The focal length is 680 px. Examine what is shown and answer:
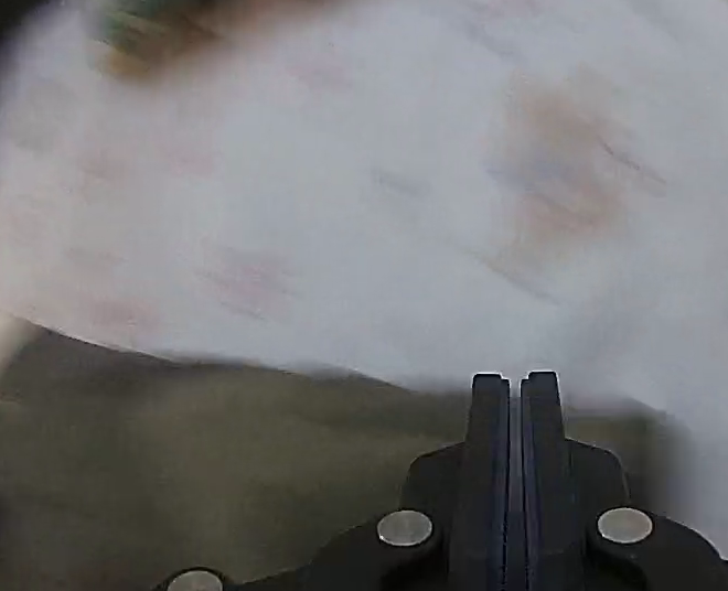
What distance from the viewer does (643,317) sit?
0.200 meters

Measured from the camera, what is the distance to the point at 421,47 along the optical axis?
0.974 feet

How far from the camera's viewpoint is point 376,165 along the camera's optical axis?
0.288 metres

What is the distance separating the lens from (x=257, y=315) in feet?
0.985

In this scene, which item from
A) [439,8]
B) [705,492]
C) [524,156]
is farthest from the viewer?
[439,8]

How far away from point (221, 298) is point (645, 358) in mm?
197

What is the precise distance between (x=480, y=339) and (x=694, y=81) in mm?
119

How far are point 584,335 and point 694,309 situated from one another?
3.7cm

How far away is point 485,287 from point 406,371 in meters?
0.042

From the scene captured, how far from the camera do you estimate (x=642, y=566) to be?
70mm

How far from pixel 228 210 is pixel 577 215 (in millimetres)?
181

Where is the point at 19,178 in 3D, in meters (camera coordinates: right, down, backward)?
(-0.280, -0.083, -0.489)

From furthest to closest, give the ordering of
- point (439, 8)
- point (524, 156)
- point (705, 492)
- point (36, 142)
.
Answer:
point (36, 142)
point (439, 8)
point (524, 156)
point (705, 492)

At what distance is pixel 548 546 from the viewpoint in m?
0.080

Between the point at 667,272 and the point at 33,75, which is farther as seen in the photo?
the point at 33,75

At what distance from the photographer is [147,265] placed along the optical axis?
0.363 meters

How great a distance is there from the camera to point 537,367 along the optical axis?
0.713 feet

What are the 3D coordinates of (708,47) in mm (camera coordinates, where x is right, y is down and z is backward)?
(121, -88, -208)

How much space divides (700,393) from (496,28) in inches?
7.00

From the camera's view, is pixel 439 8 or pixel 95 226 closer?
pixel 439 8

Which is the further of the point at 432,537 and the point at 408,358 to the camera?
the point at 408,358

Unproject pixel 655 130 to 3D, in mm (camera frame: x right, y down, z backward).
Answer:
(100, -57, -214)

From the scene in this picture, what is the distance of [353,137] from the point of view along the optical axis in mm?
303
